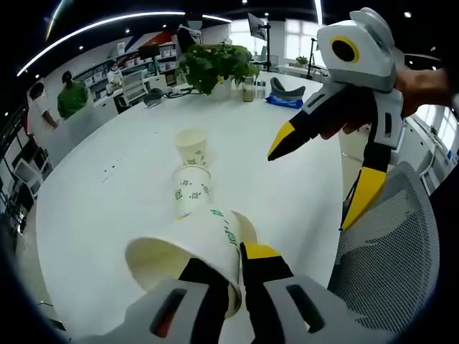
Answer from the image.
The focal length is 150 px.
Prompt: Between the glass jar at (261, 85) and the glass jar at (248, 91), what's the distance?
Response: Roughly 8.9 centimeters.

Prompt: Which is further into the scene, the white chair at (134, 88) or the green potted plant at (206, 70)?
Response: The white chair.

